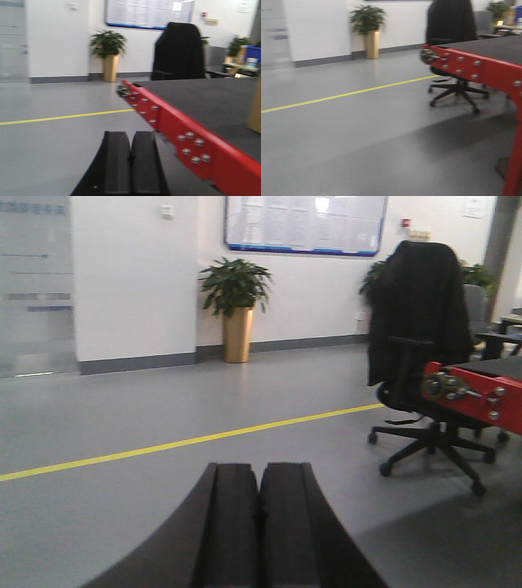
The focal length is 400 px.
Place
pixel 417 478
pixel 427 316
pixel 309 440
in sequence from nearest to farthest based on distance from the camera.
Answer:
pixel 427 316, pixel 417 478, pixel 309 440

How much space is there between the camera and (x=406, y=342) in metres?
1.676

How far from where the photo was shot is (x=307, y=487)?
98 mm

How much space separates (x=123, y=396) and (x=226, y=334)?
1.270m

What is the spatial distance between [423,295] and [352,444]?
3.115ft

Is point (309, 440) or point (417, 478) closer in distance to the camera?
point (417, 478)

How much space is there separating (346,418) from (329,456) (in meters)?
0.591

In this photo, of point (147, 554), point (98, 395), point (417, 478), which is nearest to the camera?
point (147, 554)

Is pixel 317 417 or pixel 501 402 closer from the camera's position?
pixel 501 402

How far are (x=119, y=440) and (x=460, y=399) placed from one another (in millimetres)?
1706

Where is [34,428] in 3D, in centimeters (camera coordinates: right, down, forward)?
(-125.5, 30.7, 231.1)

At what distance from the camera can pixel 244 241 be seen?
12.085 feet

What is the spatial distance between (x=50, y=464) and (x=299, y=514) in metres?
2.146

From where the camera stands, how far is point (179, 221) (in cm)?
325.8

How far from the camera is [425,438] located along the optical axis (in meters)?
2.051

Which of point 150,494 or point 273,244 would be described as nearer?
point 150,494

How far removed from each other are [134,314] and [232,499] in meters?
3.377

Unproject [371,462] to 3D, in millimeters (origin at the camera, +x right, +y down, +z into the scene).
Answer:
(614, 458, 2101)

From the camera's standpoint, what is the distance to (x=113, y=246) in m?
3.048

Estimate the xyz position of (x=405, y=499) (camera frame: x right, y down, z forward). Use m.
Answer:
(0.674, 0.556, 1.792)

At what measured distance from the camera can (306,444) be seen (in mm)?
2259

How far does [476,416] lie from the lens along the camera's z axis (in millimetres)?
1111

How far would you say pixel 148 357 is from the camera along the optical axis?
3.450 metres
